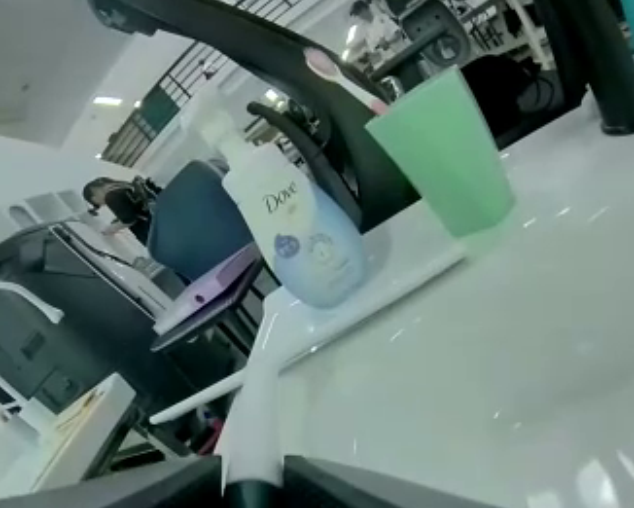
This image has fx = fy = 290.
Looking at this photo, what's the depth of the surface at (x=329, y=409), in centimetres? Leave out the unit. 13.1
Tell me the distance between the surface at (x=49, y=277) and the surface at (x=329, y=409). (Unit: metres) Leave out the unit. 0.996
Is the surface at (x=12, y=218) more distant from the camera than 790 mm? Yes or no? yes
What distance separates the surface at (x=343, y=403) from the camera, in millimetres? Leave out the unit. 130
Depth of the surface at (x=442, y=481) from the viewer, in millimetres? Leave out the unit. 76
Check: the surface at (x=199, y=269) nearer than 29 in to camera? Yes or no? no
